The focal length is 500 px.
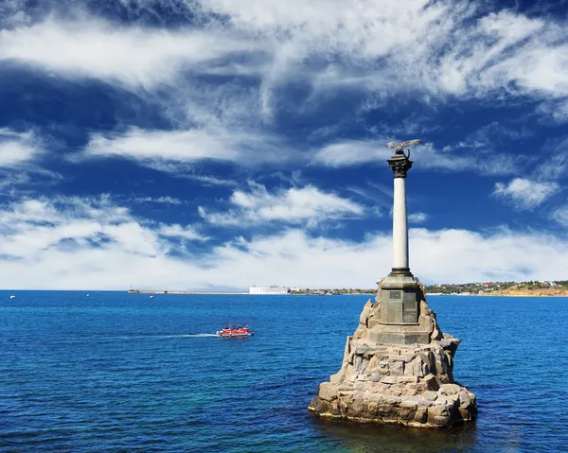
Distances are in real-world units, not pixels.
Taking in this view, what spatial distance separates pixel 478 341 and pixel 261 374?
33632mm

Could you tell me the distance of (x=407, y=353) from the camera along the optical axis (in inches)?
1039

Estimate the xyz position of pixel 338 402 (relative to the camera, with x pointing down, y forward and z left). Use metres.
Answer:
(9.10, 25.92, -2.81)

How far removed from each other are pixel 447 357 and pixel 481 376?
12.4 meters

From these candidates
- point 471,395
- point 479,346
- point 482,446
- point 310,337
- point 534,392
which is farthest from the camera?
point 310,337

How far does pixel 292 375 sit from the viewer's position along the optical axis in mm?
37719

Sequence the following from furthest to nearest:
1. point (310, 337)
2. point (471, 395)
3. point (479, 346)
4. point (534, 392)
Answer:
point (310, 337)
point (479, 346)
point (534, 392)
point (471, 395)

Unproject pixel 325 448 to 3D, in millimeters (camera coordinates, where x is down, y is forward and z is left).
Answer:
(9617, 21688, -1780)

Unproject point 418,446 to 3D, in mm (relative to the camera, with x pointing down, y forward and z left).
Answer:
(9473, 21547, -5794)

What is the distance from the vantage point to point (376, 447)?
21.6m

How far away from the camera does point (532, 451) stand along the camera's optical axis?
21.8 meters

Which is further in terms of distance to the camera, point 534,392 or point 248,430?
point 534,392

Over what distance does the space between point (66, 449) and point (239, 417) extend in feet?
27.7

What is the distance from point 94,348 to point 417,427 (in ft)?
130

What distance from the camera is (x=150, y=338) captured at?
63438 millimetres

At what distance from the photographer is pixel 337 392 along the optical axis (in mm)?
26125

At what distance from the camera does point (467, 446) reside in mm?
21828

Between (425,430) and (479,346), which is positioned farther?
(479,346)

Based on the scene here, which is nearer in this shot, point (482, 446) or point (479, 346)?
point (482, 446)

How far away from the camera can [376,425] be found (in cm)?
2431

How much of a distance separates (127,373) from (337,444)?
22.0 m

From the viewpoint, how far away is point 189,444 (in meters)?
22.3

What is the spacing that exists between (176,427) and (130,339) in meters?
39.1
